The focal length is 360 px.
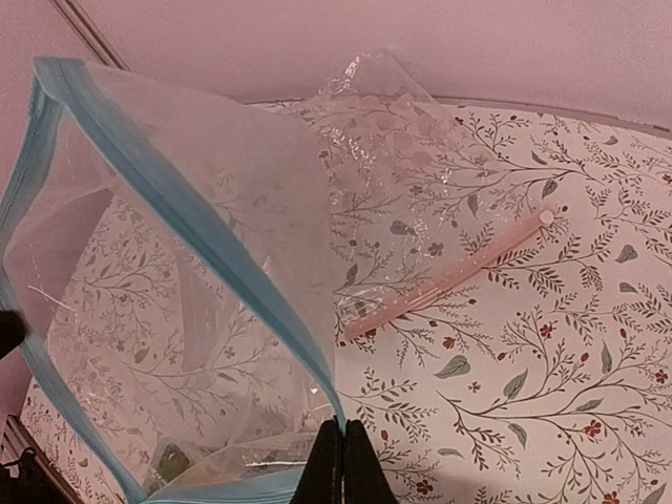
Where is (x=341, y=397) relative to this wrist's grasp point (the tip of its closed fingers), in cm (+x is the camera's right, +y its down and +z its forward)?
(0.3, 9.0, 23.3)

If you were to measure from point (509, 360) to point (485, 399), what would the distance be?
42mm

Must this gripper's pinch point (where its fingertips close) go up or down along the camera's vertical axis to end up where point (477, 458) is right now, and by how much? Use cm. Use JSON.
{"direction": "down", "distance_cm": 13.1}

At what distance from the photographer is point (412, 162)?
43.0 centimetres

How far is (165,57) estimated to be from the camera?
21.89 inches

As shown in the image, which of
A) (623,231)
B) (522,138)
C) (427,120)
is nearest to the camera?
(623,231)

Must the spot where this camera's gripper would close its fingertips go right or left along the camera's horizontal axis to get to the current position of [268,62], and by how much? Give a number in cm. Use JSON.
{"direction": "left", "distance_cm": 11.4}

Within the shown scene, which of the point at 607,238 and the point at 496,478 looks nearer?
the point at 496,478

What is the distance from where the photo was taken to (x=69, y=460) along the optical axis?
0.367m

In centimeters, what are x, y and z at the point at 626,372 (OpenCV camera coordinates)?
(27.3, 11.6, 24.8)

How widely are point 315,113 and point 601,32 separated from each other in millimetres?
426

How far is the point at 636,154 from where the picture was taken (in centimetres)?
33.9

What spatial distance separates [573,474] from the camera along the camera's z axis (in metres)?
0.225

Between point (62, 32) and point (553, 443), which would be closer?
point (553, 443)

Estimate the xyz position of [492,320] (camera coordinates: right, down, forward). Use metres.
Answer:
(0.148, 0.068, 0.316)

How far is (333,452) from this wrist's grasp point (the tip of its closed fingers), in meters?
0.020

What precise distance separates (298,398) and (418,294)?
157mm

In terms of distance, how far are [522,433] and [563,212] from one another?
0.771 feet

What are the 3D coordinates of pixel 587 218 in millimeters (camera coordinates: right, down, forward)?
(276, -34, 328)

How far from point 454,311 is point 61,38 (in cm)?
80.7

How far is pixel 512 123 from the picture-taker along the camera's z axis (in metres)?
0.414

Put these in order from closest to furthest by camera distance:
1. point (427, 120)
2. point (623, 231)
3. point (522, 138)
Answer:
point (623, 231) < point (522, 138) < point (427, 120)

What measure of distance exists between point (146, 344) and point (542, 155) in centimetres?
55.6

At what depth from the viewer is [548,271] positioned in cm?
31.8

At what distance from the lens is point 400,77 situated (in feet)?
1.483

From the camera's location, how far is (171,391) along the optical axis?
372mm
